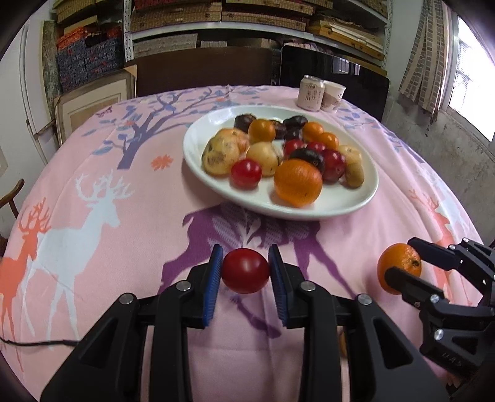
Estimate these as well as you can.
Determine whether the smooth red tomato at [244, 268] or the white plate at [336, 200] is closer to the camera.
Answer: Out of the smooth red tomato at [244, 268] and the white plate at [336, 200], closest to the camera is the smooth red tomato.
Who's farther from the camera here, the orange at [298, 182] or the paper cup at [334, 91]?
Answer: Comparing how far the orange at [298, 182] and the paper cup at [334, 91] are from the camera, the farther is the paper cup.
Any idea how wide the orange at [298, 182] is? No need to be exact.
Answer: Width-wise, the orange at [298, 182] comes in at 4 centimeters.
